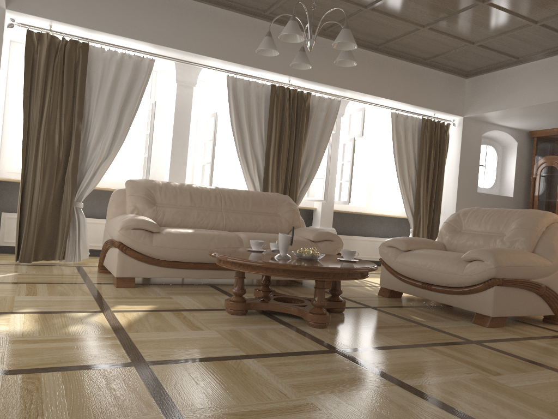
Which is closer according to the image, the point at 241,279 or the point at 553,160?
the point at 241,279

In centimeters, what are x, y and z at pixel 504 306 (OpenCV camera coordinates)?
(162, 70, 347)

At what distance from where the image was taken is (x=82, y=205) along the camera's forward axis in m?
4.89

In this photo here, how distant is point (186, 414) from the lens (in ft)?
5.18

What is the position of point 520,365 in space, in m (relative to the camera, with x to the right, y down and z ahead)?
(1.26, 0.81, 2.52)

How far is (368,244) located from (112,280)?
4231 mm

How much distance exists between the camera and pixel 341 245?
464cm

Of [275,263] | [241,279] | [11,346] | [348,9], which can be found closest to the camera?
[11,346]

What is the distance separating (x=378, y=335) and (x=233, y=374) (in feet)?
3.94

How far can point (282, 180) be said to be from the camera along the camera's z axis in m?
5.85

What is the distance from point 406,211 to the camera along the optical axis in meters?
6.85

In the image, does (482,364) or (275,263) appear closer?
(482,364)

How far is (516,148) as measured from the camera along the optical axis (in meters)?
7.56

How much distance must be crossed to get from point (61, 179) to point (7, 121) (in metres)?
1.15

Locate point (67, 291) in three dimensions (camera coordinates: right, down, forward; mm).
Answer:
(-1498, 582, 3427)

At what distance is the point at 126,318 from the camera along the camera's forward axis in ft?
9.14

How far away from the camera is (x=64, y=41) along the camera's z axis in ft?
15.4

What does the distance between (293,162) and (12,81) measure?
3.26 m

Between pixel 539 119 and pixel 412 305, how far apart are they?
4.18 meters

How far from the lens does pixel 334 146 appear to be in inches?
262

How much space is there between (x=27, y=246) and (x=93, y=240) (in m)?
0.97

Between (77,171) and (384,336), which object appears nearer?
(384,336)

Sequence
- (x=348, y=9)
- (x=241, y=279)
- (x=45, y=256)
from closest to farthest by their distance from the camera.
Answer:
(x=241, y=279) < (x=45, y=256) < (x=348, y=9)
